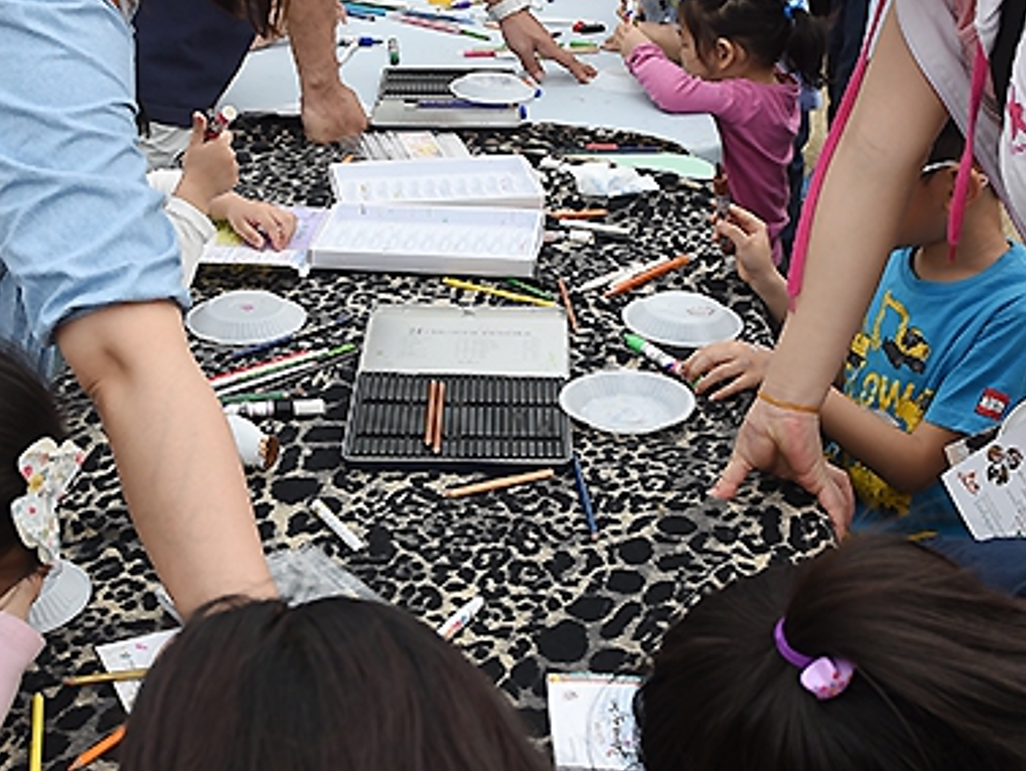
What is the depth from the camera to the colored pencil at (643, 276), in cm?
223.6
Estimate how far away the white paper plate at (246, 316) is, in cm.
211.7
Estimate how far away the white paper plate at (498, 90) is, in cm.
302.0
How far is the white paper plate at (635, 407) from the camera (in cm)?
189.8
